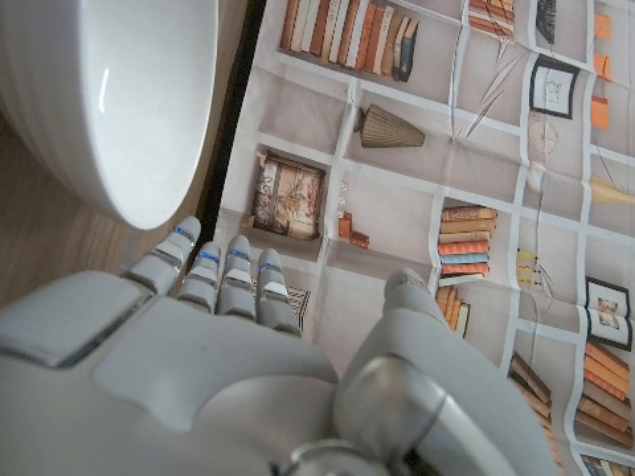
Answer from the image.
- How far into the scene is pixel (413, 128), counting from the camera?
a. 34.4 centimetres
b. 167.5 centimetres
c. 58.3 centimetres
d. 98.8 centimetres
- c. 58.3 centimetres
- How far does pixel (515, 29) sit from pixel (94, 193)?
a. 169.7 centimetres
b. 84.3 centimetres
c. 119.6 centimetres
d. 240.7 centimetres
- b. 84.3 centimetres
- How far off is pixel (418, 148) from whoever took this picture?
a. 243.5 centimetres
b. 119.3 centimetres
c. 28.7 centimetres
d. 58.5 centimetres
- d. 58.5 centimetres
